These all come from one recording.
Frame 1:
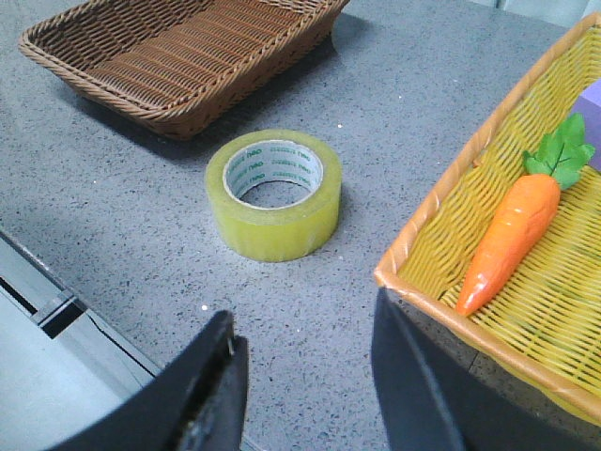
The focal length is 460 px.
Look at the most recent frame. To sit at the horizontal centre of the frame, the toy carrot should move left.
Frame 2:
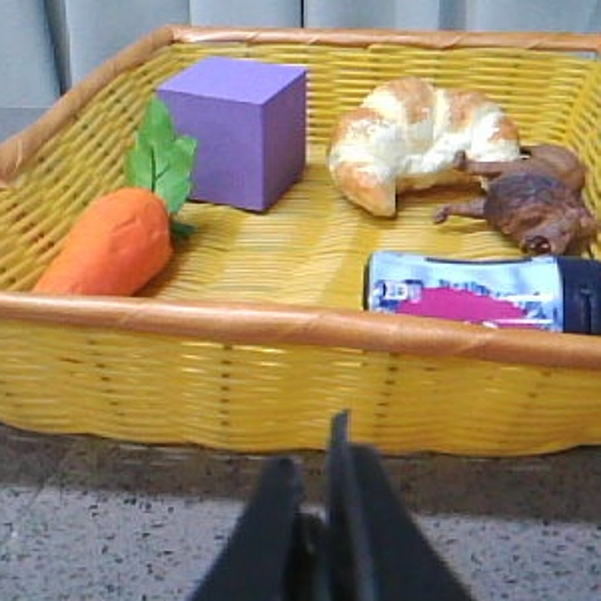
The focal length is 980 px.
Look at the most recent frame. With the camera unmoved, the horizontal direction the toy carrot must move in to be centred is right.
